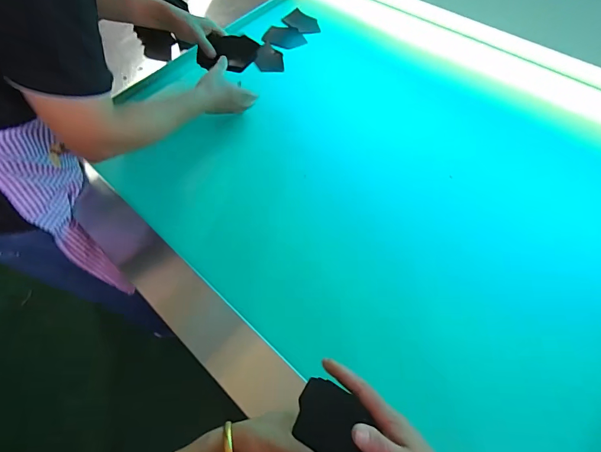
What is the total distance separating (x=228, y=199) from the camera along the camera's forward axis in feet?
2.911

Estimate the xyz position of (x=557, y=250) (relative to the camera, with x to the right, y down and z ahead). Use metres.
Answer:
(0.556, 0.052, 0.751)

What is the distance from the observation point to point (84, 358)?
59.85 inches

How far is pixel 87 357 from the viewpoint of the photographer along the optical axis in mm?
1525

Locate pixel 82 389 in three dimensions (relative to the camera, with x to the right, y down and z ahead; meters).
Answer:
(-0.928, 0.694, 1.469)

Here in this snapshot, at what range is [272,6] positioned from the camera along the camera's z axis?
1129mm

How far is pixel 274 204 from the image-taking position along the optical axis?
939mm

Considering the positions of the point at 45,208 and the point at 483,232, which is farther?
the point at 483,232

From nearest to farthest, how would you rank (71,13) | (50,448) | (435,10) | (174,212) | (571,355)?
(71,13) < (571,355) < (174,212) < (435,10) < (50,448)

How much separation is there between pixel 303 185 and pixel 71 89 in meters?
0.570

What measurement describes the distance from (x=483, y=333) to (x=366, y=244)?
33.6 cm

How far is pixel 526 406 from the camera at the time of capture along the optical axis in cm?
66.5

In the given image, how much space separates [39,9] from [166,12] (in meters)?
0.475

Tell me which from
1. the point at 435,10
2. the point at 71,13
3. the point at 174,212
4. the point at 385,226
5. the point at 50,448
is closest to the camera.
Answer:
the point at 71,13

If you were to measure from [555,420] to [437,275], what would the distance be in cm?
34.7

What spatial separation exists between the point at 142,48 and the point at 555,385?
129.9cm

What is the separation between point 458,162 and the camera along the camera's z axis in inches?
34.01

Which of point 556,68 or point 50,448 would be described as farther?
point 50,448

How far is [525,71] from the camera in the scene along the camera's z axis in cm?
100.6

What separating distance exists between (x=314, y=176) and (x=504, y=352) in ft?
1.971

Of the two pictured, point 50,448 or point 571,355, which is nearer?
point 571,355

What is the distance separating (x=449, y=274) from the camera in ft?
2.787

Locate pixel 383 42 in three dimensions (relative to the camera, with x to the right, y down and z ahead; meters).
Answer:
(0.247, -0.545, 1.023)
